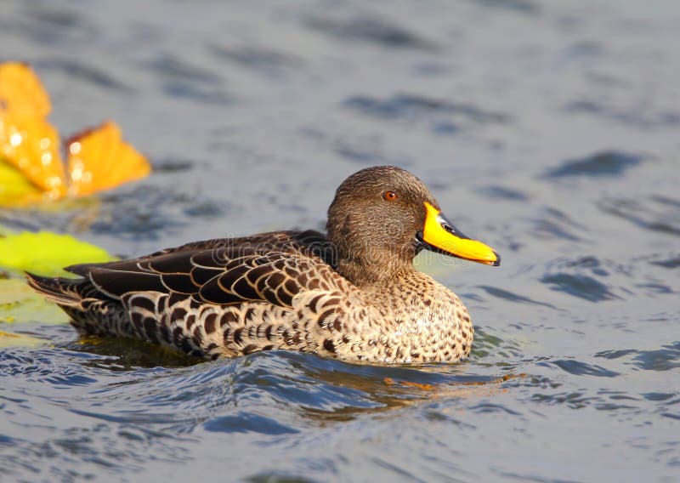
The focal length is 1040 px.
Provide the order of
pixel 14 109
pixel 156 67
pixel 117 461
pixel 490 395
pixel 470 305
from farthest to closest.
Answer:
pixel 156 67
pixel 14 109
pixel 470 305
pixel 490 395
pixel 117 461

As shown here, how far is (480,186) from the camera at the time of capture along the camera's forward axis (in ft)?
43.1

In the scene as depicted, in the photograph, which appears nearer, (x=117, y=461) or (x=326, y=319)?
(x=117, y=461)

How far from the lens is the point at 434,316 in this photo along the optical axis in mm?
8141

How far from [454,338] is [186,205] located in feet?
16.6

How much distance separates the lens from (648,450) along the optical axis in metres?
6.67

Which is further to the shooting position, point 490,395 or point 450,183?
point 450,183

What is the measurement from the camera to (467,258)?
8172 millimetres

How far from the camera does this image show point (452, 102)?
51.7ft

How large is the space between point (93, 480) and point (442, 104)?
10736 millimetres

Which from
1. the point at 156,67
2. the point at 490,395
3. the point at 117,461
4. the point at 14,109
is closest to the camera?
the point at 117,461

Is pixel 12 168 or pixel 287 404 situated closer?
pixel 287 404

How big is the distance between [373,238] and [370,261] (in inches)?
7.2

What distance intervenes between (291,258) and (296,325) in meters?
0.57

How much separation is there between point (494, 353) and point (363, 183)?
5.84ft

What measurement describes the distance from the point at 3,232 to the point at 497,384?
5172 millimetres

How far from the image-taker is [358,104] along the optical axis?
15672 millimetres

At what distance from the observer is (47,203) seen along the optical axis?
39.2ft

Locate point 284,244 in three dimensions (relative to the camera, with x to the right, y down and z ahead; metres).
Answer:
(-0.45, 0.02, 8.35)

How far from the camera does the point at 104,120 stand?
14797 millimetres

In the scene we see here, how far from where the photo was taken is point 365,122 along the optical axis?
49.9 feet

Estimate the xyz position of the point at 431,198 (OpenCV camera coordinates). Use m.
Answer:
(0.73, -0.34, 8.28)

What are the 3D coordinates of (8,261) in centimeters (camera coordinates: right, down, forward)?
(-302, 18, 951)
